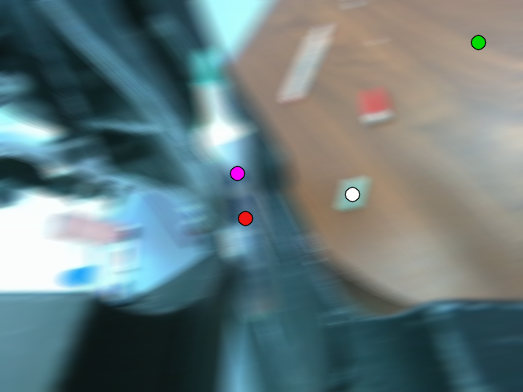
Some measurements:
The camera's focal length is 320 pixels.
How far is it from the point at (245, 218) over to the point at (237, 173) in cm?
1.8 centimeters
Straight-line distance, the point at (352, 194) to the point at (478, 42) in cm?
17.2 centimeters
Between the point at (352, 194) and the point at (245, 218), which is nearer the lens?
the point at (245, 218)
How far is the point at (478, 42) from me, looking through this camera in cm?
27.6 centimeters
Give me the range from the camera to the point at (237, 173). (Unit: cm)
9.1 centimeters
